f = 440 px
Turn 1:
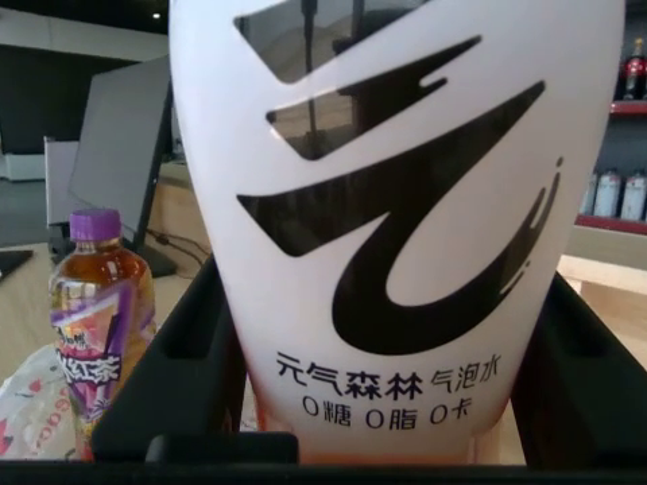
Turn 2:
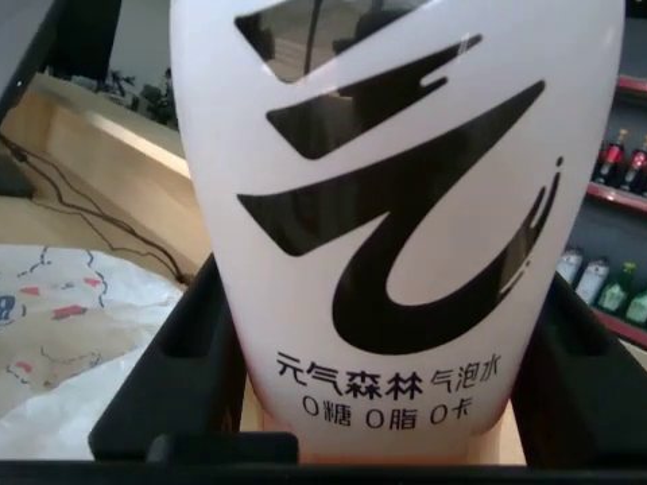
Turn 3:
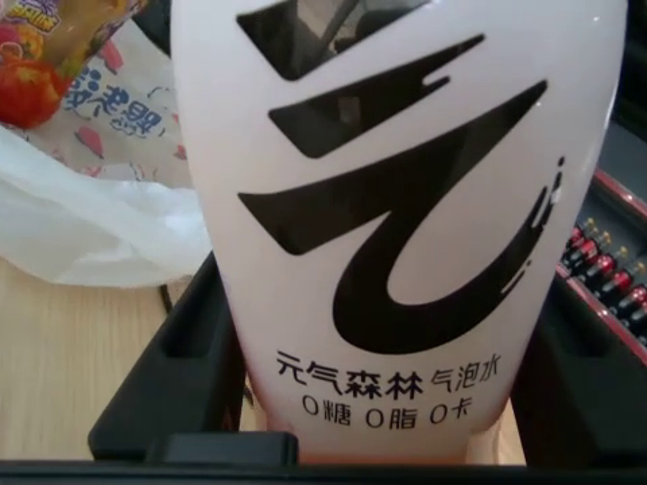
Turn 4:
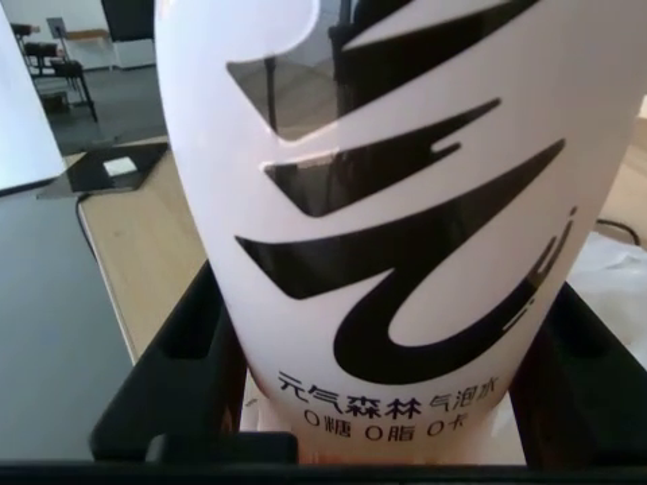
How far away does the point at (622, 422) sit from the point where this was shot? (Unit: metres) 0.066 metres
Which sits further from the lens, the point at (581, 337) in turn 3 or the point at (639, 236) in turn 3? the point at (639, 236) in turn 3
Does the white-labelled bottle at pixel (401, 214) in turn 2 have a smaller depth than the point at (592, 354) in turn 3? yes
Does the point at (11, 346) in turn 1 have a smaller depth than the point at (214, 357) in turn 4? no
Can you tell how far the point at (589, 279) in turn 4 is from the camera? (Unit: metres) 0.343 metres
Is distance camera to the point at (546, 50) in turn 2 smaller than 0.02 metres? no
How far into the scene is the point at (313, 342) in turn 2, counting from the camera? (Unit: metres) 0.071 metres
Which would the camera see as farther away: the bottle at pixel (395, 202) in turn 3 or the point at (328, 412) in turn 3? the point at (328, 412) in turn 3
